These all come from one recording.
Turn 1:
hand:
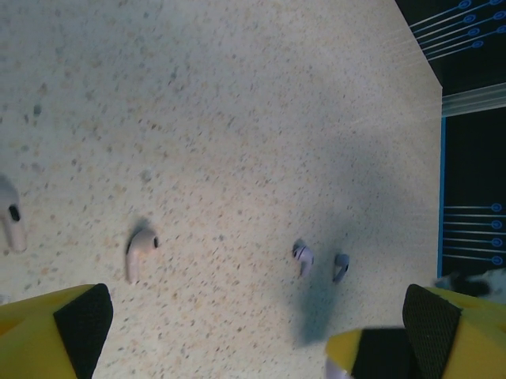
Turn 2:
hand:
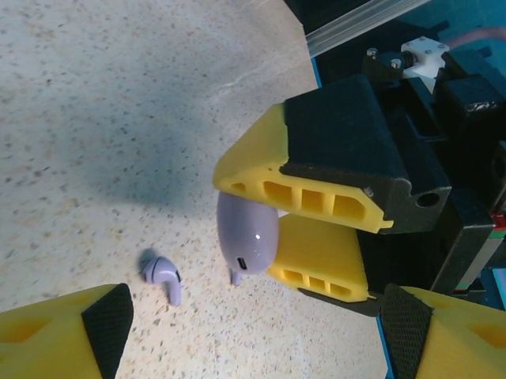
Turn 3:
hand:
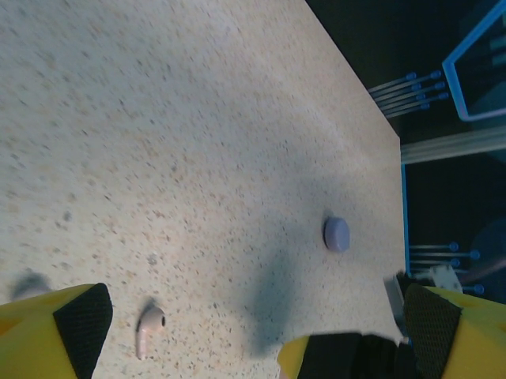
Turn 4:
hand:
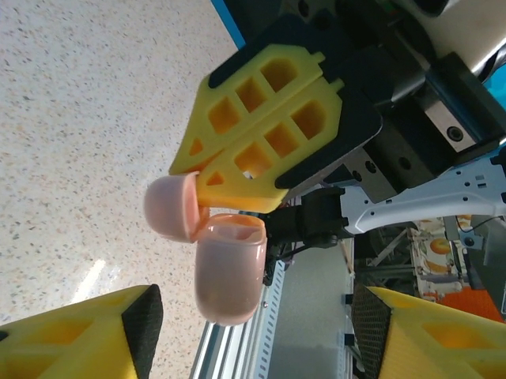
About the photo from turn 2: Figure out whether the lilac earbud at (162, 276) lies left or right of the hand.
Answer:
left
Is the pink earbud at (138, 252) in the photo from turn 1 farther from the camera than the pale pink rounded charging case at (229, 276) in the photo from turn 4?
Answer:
yes
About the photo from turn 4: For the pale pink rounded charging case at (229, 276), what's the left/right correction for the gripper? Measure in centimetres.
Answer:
left by 0.9 cm
